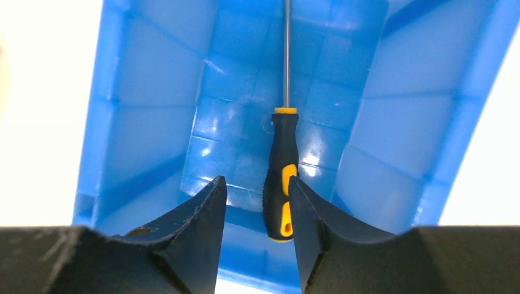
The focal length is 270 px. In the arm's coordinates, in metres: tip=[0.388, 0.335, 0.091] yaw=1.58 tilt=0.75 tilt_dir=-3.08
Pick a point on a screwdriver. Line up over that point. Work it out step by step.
Screwdriver: pixel (282, 171)
Where the gripper would land: (263, 159)
Gap right in the picture ~ 0.015 m
Gap up in the picture ~ -0.005 m
Picture right, in the arm's axes = (cos(yaw), sin(yaw)) = (cos(1.58), sin(1.58)) = (-0.009, 1.000)
Picture up, in the arm's axes = (-sin(yaw), cos(yaw)) = (-1.000, -0.009)
Move = gap right * picture right + gap up * picture up = 0.015 * (-0.009, 1.000) + (-0.005) * (-1.000, -0.009) = (0.005, 0.015) m
Target = tip + move = (0.388, 0.335) + (0.005, 0.015) = (0.393, 0.350) m
Distance to move = sqrt(0.005**2 + 0.015**2) = 0.016 m
Lined up before the move (within 0.02 m)? 0.016 < 0.02, so yes
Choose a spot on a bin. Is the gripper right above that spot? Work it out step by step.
Bin: pixel (398, 58)
Where the gripper would land: (263, 159)
Gap right in the picture ~ 0.088 m
Gap up in the picture ~ 0.071 m
Picture right, in the arm's axes = (cos(yaw), sin(yaw)) = (cos(1.58), sin(1.58)) = (-0.009, 1.000)
Picture up, in the arm's axes = (-sin(yaw), cos(yaw)) = (-1.000, -0.009)
Move = gap right * picture right + gap up * picture up = 0.088 * (-0.009, 1.000) + 0.071 * (-1.000, -0.009) = (-0.072, 0.087) m
Target = tip + move = (0.388, 0.335) + (-0.072, 0.087) = (0.316, 0.422) m
Distance to move = sqrt((-0.072)**2 + 0.087**2) = 0.113 m
Lined up (within 0.02 m)? 0.113 >= 0.02, so no
